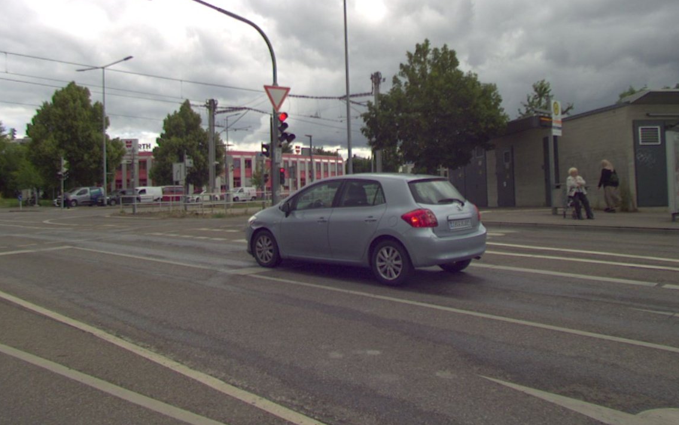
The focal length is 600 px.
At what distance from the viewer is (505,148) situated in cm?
2771

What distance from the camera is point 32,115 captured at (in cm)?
6044

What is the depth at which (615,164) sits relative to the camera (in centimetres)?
1932

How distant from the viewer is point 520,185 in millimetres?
26569

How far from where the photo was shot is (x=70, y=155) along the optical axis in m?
60.4

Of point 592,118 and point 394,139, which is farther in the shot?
point 394,139

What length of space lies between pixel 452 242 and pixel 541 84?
35.9 m

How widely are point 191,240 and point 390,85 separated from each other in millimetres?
14619

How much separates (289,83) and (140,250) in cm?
655

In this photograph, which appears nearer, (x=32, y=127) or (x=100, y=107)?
(x=32, y=127)

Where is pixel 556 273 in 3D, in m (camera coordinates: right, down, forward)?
(3.06, 0.83, 8.64)

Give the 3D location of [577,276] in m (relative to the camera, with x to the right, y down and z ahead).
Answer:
(3.25, 0.85, 8.42)

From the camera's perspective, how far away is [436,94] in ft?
78.3

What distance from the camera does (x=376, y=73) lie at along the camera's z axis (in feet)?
126

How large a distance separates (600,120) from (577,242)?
10.1m

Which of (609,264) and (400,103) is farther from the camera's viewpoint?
(400,103)

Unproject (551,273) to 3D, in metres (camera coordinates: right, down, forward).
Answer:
(2.98, 0.81, 8.61)

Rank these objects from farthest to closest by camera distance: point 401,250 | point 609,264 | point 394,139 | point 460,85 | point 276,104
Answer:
point 394,139
point 460,85
point 276,104
point 609,264
point 401,250

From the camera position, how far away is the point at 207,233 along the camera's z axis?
53.0 ft

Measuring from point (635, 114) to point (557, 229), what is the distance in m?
7.16

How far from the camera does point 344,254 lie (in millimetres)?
8730

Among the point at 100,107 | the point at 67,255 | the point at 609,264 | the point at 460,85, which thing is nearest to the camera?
the point at 609,264

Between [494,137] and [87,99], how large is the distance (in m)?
49.3
